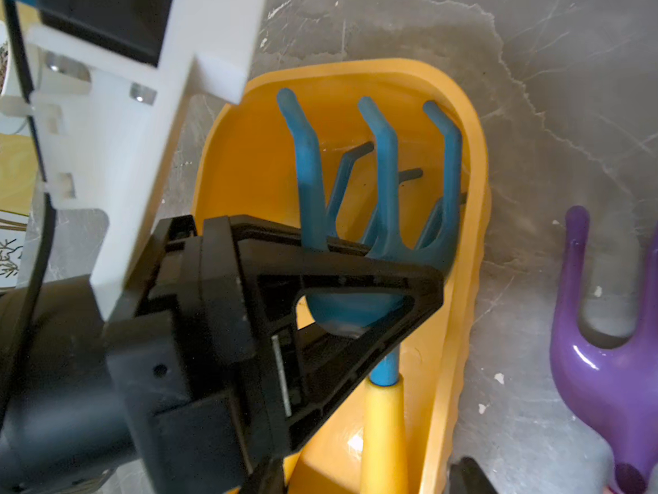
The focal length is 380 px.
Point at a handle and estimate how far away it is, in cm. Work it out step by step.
Location: (384, 469)
Edge pixels: (361, 479), (407, 479)
Size in pixels = 407 − 361 = 46 px
Physical size ≈ 2.1 cm
Distance from the camera = focal length × physical size ÷ size in pixels = 380 × 2.1 ÷ 46 = 17.3 cm
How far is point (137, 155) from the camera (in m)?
0.095
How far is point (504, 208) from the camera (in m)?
0.200
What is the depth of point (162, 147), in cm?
9.5
